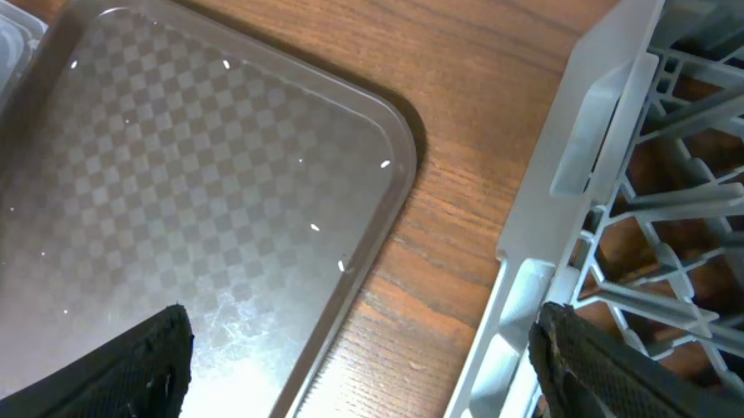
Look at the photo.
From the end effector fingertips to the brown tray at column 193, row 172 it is 23 centimeters.
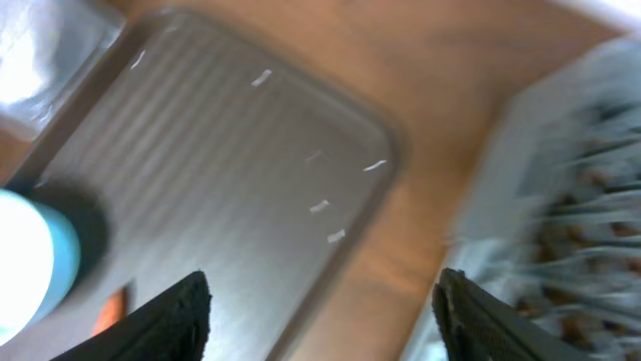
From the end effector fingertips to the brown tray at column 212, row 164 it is 24 centimeters.
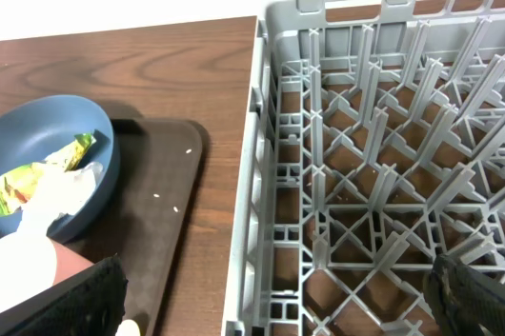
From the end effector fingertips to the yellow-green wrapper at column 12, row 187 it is 38 centimeters.
